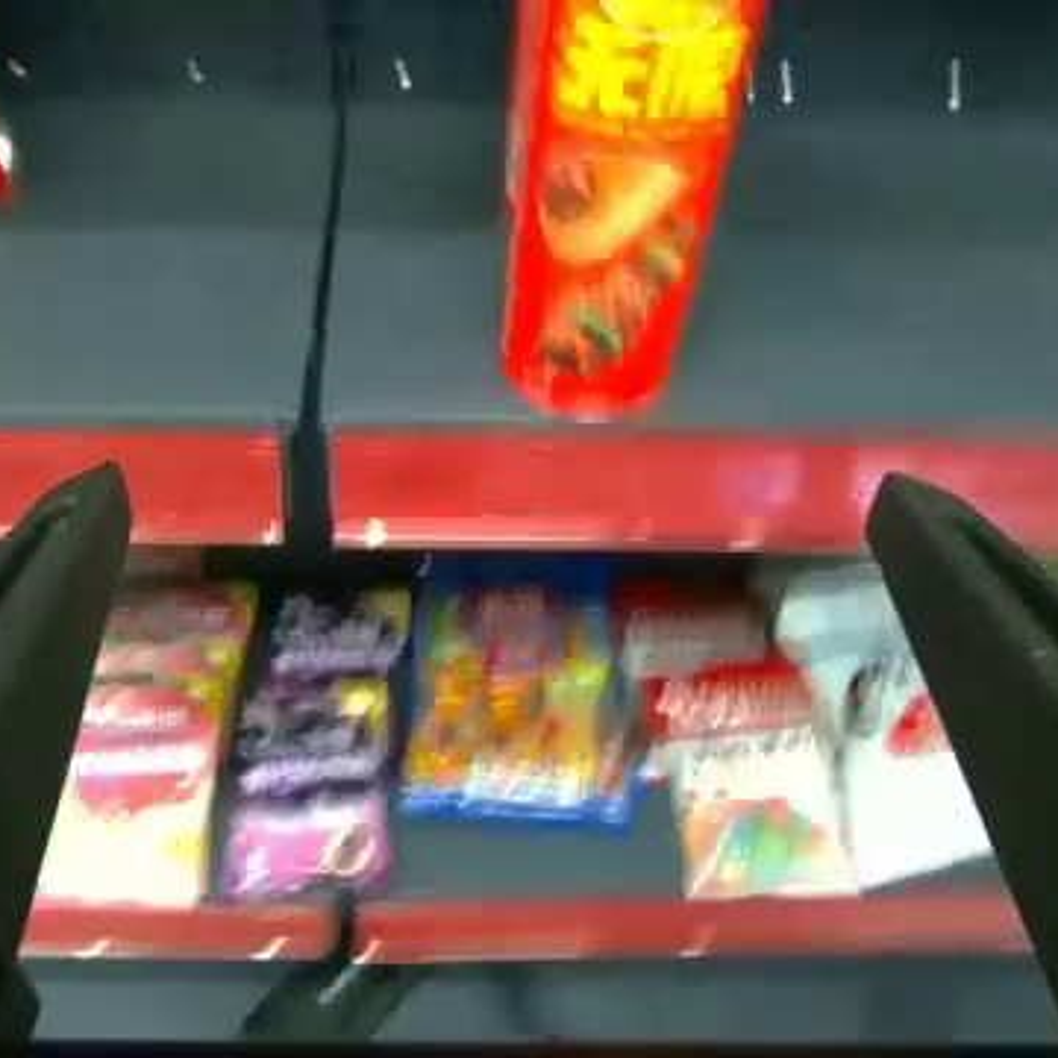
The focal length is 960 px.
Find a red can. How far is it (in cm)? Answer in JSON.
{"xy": [621, 192], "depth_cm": 29.4}
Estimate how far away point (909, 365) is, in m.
0.377
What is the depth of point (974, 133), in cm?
54.7
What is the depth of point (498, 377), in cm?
36.7
